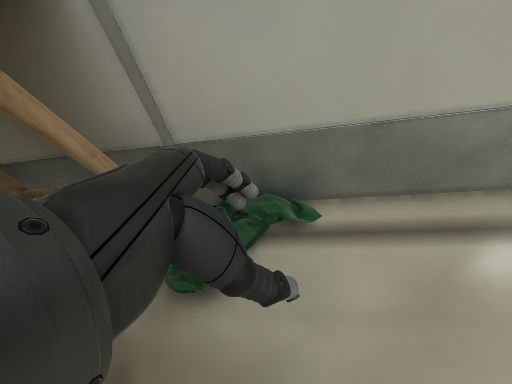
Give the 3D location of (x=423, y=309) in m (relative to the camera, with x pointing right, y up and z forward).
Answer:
(0.243, -0.170, 0.317)

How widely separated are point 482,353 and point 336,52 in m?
0.435

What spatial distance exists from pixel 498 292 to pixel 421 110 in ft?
0.957

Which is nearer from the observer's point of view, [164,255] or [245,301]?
[164,255]

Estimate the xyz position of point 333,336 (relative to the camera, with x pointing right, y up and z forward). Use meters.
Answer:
(0.111, -0.206, 0.312)

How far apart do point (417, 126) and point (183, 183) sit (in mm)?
423

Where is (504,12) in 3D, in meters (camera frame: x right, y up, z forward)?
(0.302, 0.218, 0.265)

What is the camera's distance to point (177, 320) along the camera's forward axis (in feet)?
1.195

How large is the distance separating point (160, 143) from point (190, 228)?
418 mm

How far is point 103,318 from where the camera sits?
1.69 inches

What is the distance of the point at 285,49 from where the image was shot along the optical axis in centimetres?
31.1

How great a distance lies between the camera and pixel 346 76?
0.328 meters

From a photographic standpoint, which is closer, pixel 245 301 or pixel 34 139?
pixel 245 301

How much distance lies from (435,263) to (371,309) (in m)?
0.139

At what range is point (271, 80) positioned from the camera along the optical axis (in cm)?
34.0

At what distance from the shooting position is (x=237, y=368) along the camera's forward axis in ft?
0.998

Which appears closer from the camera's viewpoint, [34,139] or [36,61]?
[36,61]

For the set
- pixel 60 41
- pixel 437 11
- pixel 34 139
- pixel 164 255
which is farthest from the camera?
pixel 34 139

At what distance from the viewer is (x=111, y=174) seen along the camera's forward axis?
72 mm

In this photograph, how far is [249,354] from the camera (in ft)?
1.028

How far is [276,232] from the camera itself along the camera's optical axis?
459mm

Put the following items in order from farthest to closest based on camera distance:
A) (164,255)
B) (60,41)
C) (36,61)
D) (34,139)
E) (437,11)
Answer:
1. (34,139)
2. (36,61)
3. (60,41)
4. (437,11)
5. (164,255)

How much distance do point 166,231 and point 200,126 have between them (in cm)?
37.4
